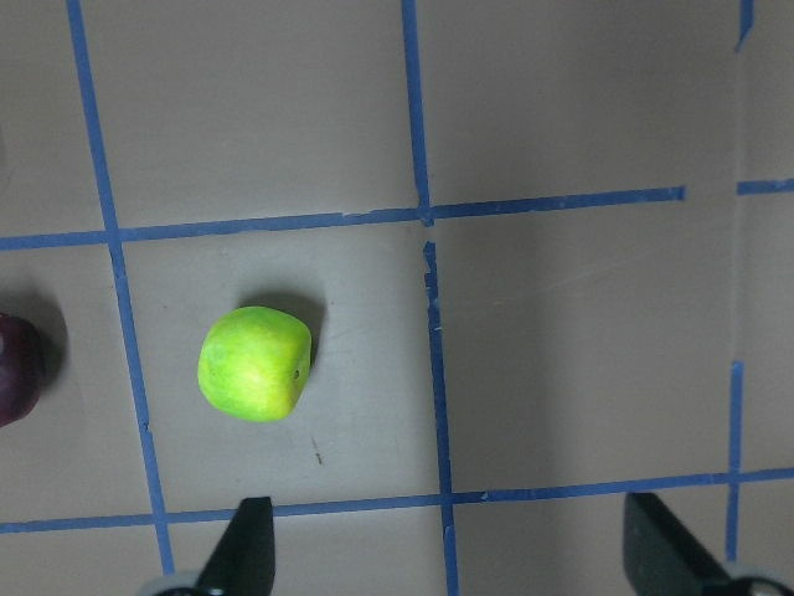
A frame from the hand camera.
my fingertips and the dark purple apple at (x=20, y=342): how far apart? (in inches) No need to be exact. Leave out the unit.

15

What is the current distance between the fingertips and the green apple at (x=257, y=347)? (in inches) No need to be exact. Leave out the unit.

10

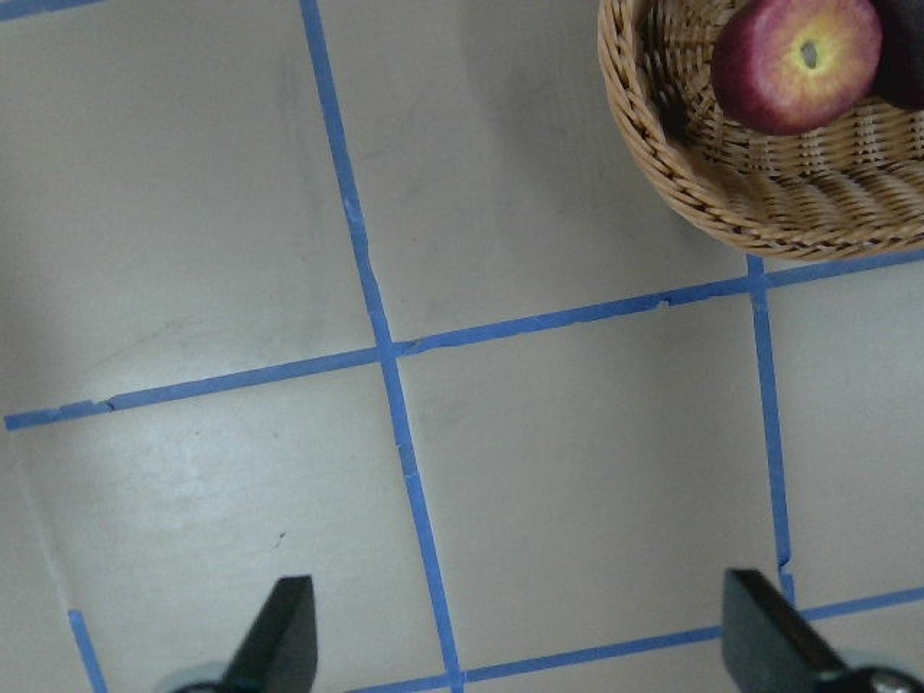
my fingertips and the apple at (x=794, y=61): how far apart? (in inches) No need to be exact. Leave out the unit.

12

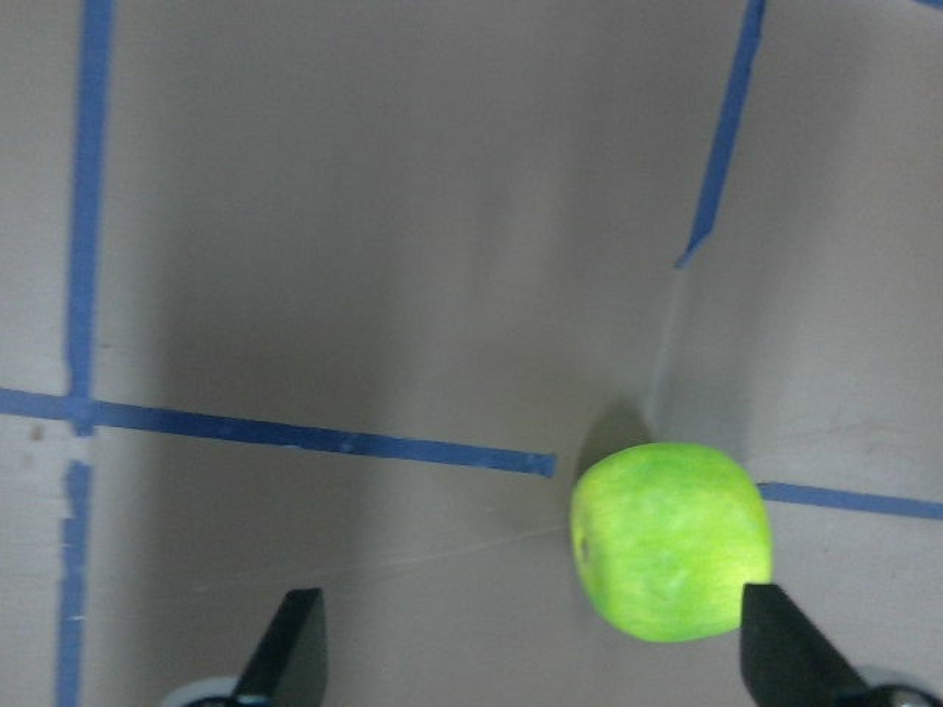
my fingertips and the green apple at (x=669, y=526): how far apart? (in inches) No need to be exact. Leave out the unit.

4

